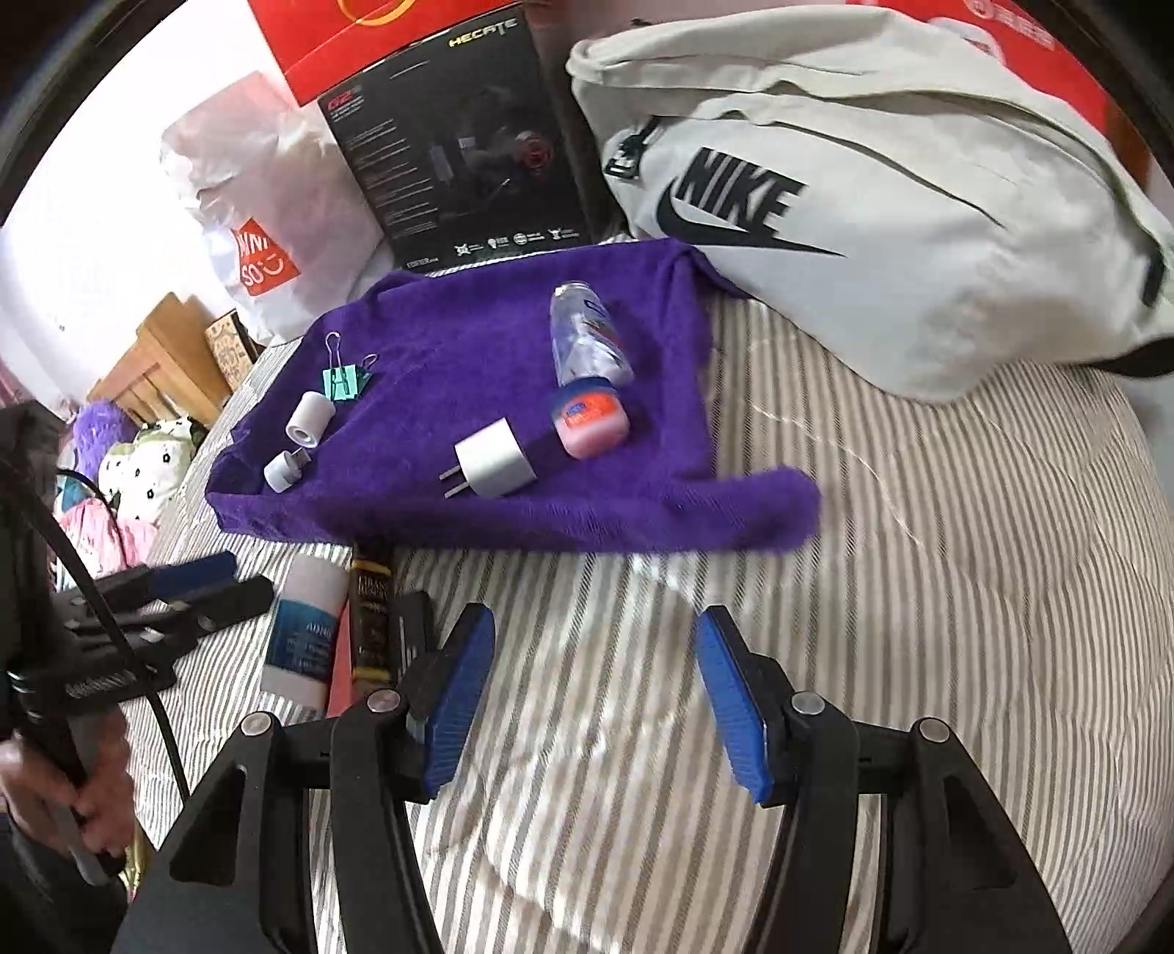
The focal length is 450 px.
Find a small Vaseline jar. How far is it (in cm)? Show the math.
Location: (588, 415)
Opposite edges: (556, 431), (620, 403)
Apparent size = sqrt((620 - 556)^2 + (431 - 403)^2) = 70 px
True size: about 3.3 cm
Depth = focal length * true size / apparent size = 450 * 3.3 / 70 = 21.2 cm
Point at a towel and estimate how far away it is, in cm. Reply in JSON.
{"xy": [462, 343], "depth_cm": 30.1}
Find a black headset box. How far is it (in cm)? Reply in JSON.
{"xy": [454, 133], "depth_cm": 26.7}
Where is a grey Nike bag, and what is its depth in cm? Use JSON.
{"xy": [935, 216], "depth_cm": 11.6}
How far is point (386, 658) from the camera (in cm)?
18.1
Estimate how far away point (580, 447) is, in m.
0.210
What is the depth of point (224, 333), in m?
0.607
